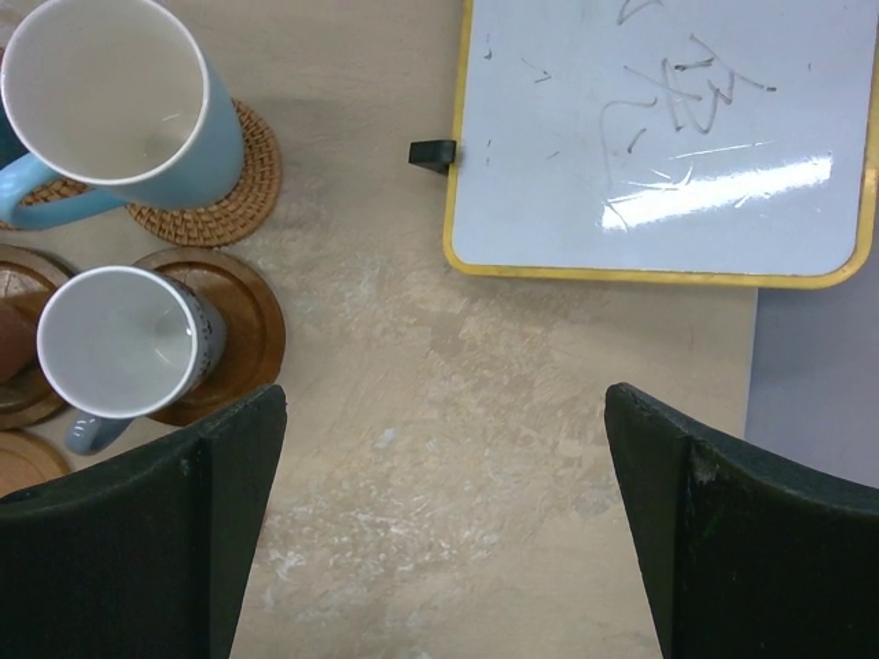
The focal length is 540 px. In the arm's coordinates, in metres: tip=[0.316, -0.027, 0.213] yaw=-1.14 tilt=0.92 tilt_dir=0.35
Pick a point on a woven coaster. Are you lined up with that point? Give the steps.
Woven coaster: at (236, 216)
Spot straight below the gripper: (414, 367)
Gap right in the image ≈ -0.110 m
Gap up in the image ≈ 0.094 m
Image right, in the arm's axes = (cos(yaw), sin(yaw)) = (cos(-1.14), sin(-1.14)) = (0.418, -0.909)
Image up, in the arm's axes = (-sin(yaw), cos(yaw)) = (0.909, 0.418)
Move = gap right · image right + gap up · image up = -0.110 · (0.418, -0.909) + 0.094 · (0.909, 0.418) = (0.039, 0.139) m
New position = tip + move = (0.316, -0.027) + (0.039, 0.139) = (0.355, 0.112) m
Length of the move = √(0.039² + 0.139²) = 0.144 m
Lined up (within 0.02 m)? 0.144 ≥ 0.02, so no
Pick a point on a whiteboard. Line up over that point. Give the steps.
Whiteboard: at (642, 137)
Spot straight below the gripper: (414, 367)
Gap right in the image ≈ 0.114 m
Gap up in the image ≈ 0.121 m
Image right, in the arm's axes = (cos(yaw), sin(yaw)) = (cos(-1.14), sin(-1.14)) = (0.418, -0.909)
Image up, in the arm's axes = (-sin(yaw), cos(yaw)) = (0.909, 0.418)
Move = gap right · image right + gap up · image up = 0.114 · (0.418, -0.909) + 0.121 · (0.909, 0.418) = (0.158, -0.053) m
New position = tip + move = (0.316, -0.027) + (0.158, -0.053) = (0.474, -0.080) m
Length of the move = √(0.158² + (-0.053)²) = 0.167 m
Lined up to begin with (within 0.02 m)? 0.167 ≥ 0.02, so no
